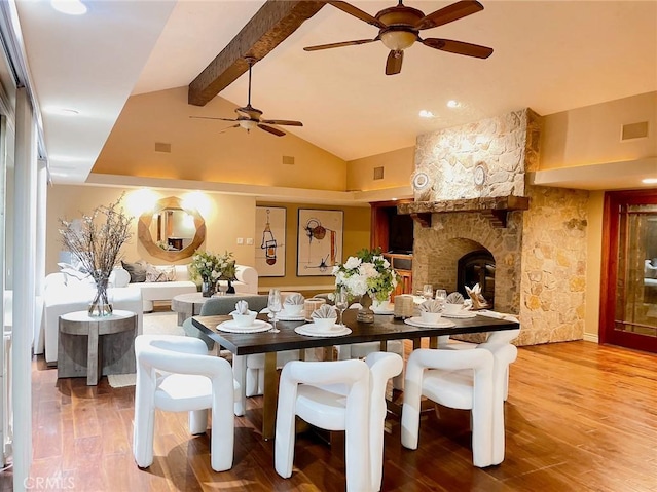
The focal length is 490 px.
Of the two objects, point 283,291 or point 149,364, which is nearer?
point 149,364

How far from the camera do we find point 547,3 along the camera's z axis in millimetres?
4232

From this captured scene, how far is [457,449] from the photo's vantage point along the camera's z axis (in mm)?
3157

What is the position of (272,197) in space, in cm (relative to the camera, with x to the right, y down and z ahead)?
(-108, -94, 960)

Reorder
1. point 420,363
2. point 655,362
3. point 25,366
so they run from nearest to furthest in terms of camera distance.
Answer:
point 25,366 → point 420,363 → point 655,362

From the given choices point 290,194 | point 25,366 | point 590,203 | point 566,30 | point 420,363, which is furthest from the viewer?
point 290,194

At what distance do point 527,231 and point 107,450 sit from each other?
5131 mm

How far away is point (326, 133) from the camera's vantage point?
9.26 metres

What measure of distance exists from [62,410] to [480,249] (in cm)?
599

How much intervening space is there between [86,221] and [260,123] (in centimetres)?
259

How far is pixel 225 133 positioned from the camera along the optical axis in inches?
363

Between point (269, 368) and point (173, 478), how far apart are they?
32.6 inches

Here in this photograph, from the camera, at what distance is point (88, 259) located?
4.19m

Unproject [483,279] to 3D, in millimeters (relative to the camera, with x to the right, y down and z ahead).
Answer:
(2362, 516, 7499)

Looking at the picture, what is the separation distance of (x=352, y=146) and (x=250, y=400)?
643 cm

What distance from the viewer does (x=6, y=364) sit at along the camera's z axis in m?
2.56

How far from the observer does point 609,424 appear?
3.66 m

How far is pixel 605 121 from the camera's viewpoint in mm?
5527

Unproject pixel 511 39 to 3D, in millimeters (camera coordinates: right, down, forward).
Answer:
(1794, -2025, 4830)

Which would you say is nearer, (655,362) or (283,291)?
(655,362)

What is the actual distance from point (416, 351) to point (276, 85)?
5739mm

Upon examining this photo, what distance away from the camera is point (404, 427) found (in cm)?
311

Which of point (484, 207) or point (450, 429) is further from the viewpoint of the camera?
point (484, 207)
